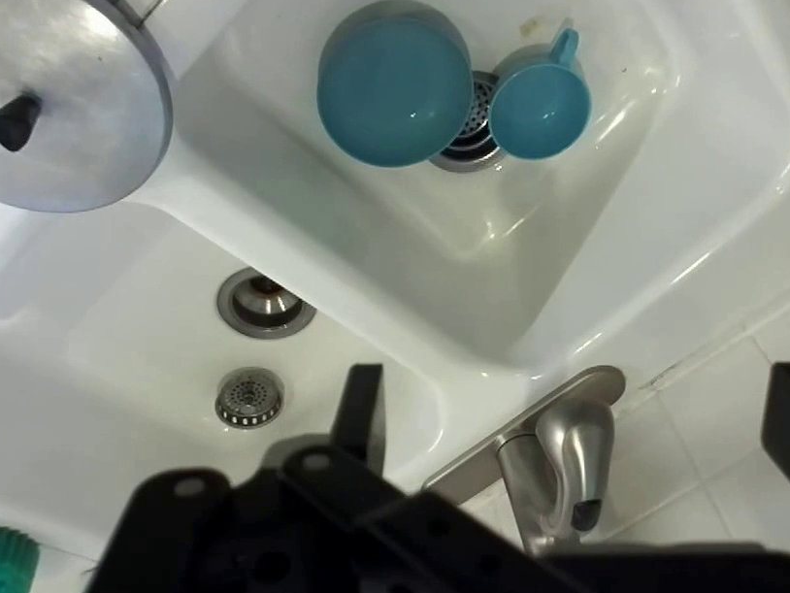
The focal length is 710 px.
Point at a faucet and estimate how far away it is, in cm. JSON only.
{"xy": [555, 450], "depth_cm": 48.1}
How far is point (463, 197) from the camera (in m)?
0.79
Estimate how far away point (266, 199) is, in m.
0.57
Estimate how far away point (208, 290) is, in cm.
81.1
